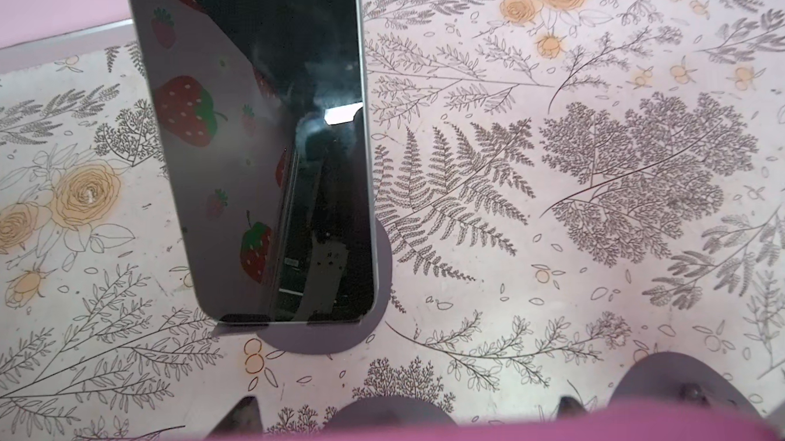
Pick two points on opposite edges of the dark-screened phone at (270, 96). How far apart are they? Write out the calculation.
Actual span ≈ 7.1 cm
Endpoints: (153, 108), (366, 88)
Span in pixels = √((366 - 153)² + (108 - 88)²) = 214 px
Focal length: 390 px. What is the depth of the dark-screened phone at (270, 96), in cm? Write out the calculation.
Depth = focal length · actual span / span in pixels = 390 · 7.1 / 214 = 12.9 cm
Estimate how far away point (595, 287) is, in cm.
22.4
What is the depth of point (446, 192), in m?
0.244
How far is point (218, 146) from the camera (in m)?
0.134
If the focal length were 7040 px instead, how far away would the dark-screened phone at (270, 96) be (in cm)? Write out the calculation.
Depth = focal length · actual span / span in pixels = 7040 · 7.1 / 214 = 233.6 cm
